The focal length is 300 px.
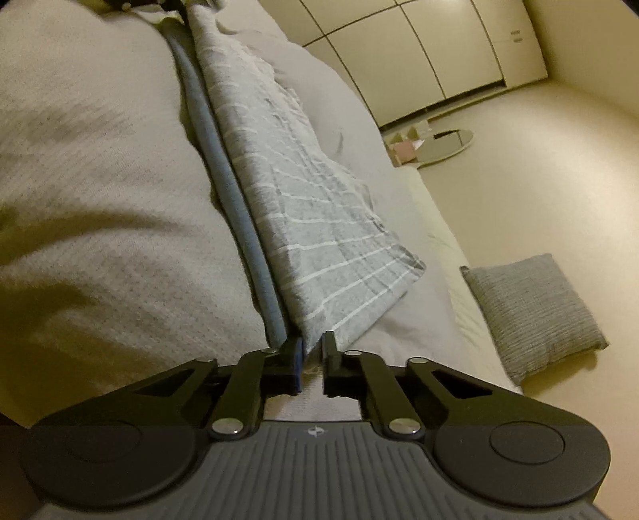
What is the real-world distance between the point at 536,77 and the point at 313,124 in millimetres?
1896

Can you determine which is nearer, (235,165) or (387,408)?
(387,408)

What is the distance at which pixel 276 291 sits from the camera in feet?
0.482

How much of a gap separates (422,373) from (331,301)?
95mm

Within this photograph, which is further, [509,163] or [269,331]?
[509,163]

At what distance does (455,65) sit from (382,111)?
585mm

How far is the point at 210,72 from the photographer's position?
14.3 cm

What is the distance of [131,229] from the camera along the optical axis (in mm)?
86

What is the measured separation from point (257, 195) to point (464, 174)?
120.5cm

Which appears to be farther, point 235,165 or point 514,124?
point 514,124

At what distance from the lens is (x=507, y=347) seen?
590 mm

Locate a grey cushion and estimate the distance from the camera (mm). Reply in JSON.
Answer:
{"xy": [535, 312], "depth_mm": 604}

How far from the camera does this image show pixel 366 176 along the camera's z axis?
1.618 ft

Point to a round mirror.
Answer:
[447, 145]

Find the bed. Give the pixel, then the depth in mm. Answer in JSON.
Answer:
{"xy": [100, 180], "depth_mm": 76}

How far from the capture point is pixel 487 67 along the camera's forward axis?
1.297 meters

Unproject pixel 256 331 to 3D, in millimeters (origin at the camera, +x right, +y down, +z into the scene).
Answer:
(-30, 24, 131)

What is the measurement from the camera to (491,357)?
56.2 cm

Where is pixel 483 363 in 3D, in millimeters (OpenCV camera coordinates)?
(336, 180, 542)

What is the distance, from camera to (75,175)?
0.067m
